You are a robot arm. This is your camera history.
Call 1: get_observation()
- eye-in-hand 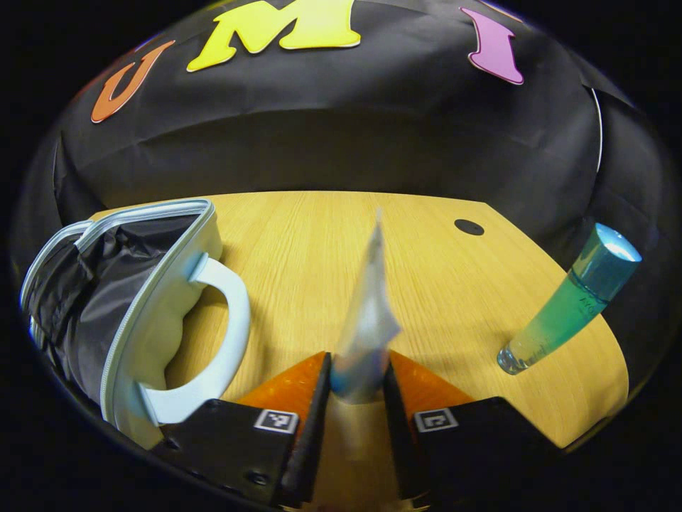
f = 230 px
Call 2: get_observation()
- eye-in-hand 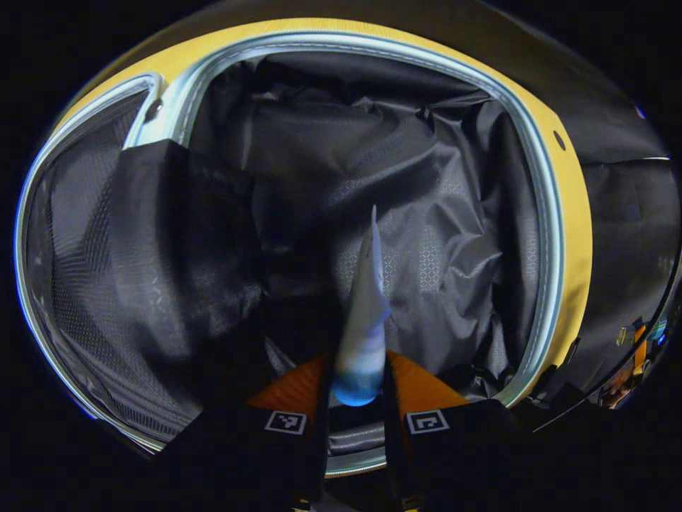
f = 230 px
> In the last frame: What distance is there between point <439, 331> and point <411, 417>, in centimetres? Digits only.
12.6
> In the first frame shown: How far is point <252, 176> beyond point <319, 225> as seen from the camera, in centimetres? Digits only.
8.0
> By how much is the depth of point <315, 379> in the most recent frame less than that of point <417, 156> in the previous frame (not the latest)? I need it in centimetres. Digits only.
26.5
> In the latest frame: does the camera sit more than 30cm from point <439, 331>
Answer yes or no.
no
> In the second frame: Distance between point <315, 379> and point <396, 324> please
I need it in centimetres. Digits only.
8.3
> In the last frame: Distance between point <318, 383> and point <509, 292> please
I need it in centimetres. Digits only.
17.8
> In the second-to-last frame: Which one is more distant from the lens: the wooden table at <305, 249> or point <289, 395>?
wooden table at <305, 249>
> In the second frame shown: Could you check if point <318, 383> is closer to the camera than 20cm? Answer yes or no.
yes
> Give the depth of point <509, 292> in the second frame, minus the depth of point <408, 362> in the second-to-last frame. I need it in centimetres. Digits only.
4.3
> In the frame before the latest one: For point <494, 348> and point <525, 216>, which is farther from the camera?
point <525, 216>
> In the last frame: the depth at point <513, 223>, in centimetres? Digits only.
14.5
